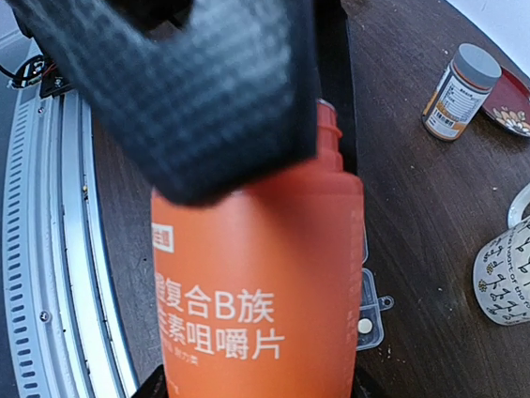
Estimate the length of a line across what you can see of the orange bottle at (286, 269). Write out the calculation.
Physical span ≈ 4.5 cm
Edges: (156, 269), (360, 269)
Span in the image = 360 - 156 = 204 px
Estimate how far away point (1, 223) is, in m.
0.283
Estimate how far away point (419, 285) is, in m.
0.254
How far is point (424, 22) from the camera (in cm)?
43.9
